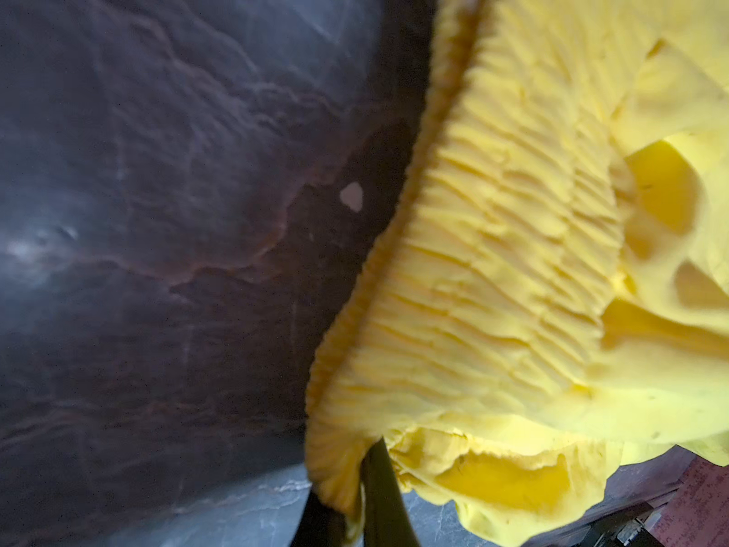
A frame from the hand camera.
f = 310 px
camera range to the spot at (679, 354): 75 mm
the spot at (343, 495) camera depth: 68 mm
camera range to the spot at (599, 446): 140 mm
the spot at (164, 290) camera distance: 59 mm
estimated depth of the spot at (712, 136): 76 mm
